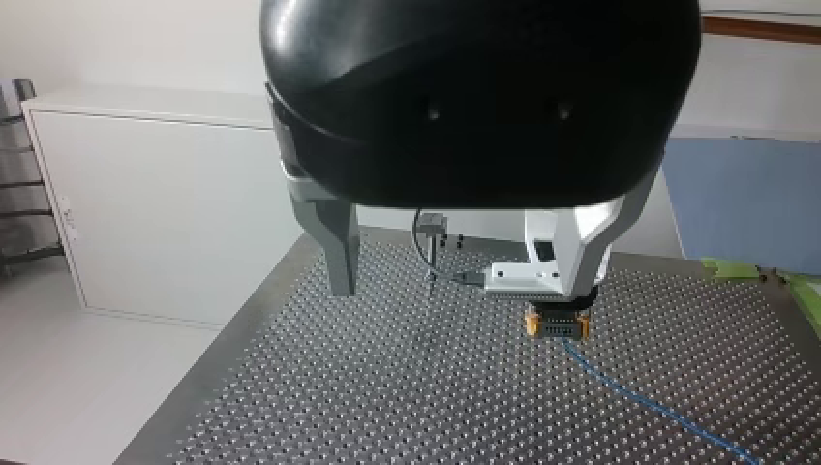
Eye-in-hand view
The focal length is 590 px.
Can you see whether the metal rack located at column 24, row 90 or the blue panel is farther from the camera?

the metal rack

